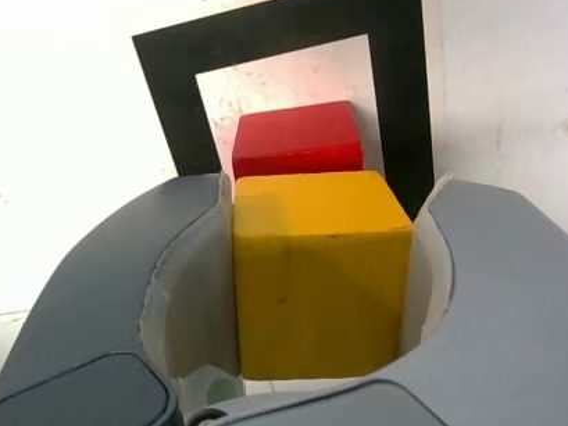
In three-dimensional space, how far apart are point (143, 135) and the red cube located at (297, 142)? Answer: Approximately 6.7cm
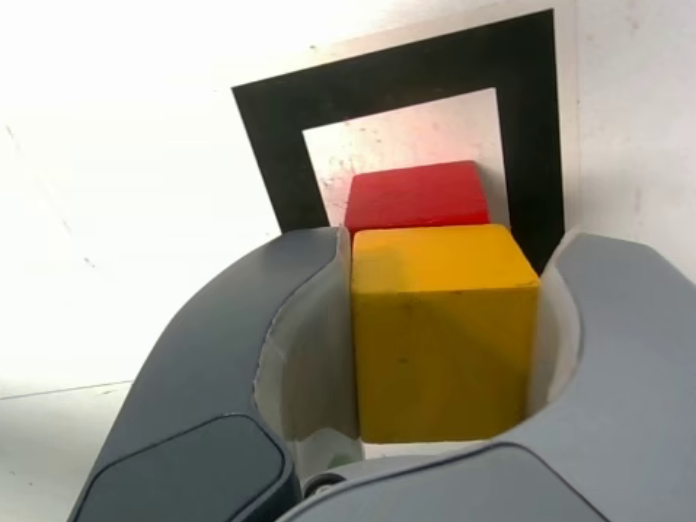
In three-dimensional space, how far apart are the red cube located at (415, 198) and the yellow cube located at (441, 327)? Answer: Approximately 6.3cm
